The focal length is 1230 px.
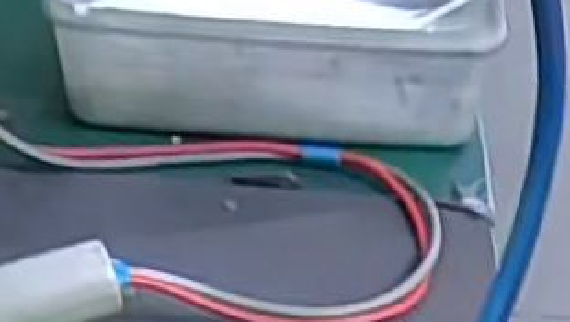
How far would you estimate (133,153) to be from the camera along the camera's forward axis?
1.987ft

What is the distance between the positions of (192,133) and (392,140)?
100 millimetres

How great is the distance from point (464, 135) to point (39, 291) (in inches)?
9.78

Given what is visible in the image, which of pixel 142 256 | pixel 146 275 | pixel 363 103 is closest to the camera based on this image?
pixel 146 275

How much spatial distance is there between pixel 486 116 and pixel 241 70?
122 millimetres

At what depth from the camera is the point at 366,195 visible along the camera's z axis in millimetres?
581

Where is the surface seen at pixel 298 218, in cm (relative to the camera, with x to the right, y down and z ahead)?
(0.6, 2.6, 56.9)

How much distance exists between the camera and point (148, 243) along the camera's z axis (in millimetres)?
546

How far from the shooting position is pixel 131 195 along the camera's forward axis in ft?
1.89

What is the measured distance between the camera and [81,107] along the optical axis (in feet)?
2.03

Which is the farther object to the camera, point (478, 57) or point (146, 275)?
point (478, 57)

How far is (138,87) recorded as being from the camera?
23.76 inches

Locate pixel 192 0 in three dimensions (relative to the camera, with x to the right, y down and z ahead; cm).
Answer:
(-5.4, -9.3, 72.7)

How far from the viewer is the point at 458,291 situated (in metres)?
0.51

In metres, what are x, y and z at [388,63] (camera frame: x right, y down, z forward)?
(0.049, -0.046, 0.584)

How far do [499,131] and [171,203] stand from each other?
168 millimetres

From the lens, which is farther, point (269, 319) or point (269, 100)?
point (269, 100)

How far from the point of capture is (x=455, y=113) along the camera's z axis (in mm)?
605

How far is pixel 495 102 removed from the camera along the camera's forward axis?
0.60 metres

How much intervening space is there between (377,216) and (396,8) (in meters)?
0.19

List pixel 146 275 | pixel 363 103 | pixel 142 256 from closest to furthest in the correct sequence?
pixel 146 275, pixel 142 256, pixel 363 103

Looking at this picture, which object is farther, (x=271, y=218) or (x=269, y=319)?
(x=271, y=218)
